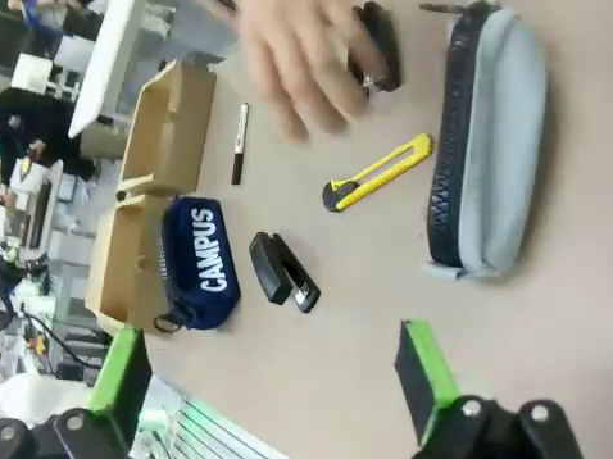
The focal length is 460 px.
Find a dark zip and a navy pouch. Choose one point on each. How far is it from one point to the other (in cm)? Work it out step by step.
Dark zip: pixel (462, 54), depth ~ 29.3 cm
Navy pouch: pixel (198, 269), depth ~ 65.9 cm
Gap in the image plane ~ 29.8 cm
Depth gap = 65.9 - 29.3 = 36.6 cm
Straight-line distance = sqrt(gap in the image plane**2 + depth gap**2) = sqrt(29.8**2 + 36.6**2) = 47.2 cm
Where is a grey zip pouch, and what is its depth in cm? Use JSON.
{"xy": [496, 73], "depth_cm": 29.0}
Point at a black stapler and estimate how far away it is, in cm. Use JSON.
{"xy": [280, 272], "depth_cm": 50.9}
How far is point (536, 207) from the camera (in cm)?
31.8
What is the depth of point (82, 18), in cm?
471.0
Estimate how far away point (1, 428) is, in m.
0.089
